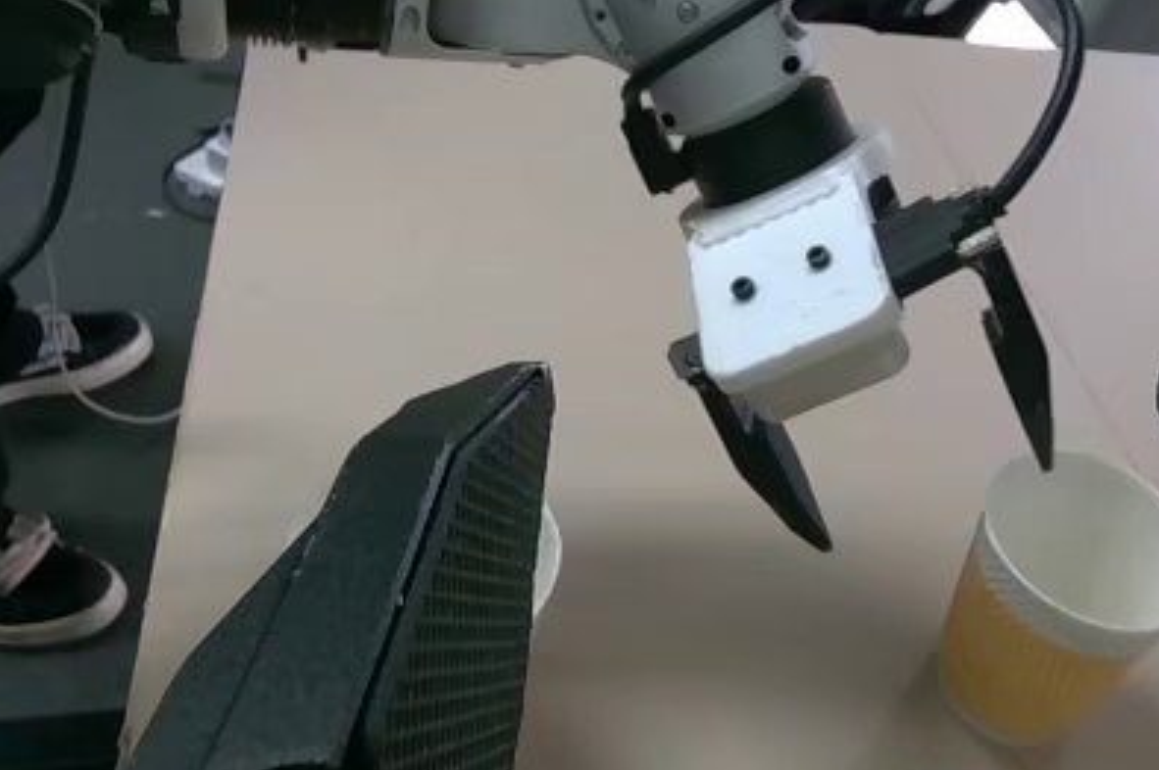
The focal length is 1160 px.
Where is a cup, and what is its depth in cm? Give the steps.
Position in the image: (1081, 571)
Edge pixels: (943, 689), (1150, 489)
Size in the image = sqrt((1150 - 943)^2 + (689 - 489)^2) = 288 px
Real size: about 10.0 cm
Distance from the camera = focal length * real size / size in the image = 1160 * 10.0 / 288 = 40.3 cm
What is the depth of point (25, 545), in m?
1.105
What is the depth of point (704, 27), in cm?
30.4
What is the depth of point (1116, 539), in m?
0.396
